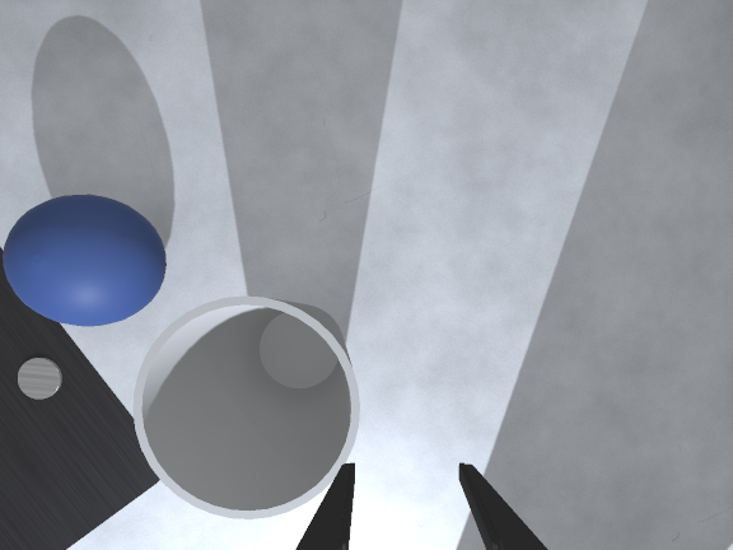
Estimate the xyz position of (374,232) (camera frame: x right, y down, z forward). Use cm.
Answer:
(0.5, -2.6, 23.5)

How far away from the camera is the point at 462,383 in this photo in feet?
0.772

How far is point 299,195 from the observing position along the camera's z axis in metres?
0.235

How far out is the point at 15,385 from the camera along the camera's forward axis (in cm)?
23.6

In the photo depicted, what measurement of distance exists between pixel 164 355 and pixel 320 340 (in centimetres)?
10.5

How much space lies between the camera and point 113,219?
0.607 ft

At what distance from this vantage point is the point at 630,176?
23.4 centimetres

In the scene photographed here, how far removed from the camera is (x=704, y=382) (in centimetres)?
23.5

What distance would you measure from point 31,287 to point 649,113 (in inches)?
13.34

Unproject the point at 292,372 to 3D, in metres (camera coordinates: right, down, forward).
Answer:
(-0.045, 0.058, 0.231)

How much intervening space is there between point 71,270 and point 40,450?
0.144 metres

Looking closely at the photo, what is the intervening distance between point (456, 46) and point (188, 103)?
0.532 ft

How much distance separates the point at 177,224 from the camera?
23.5 centimetres

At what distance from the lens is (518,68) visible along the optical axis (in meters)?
0.234

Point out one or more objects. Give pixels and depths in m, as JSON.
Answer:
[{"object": "ball", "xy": [84, 260], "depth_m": 0.173}, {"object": "cup", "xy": [247, 406], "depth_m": 0.192}, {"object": "coin", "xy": [40, 378], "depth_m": 0.233}]
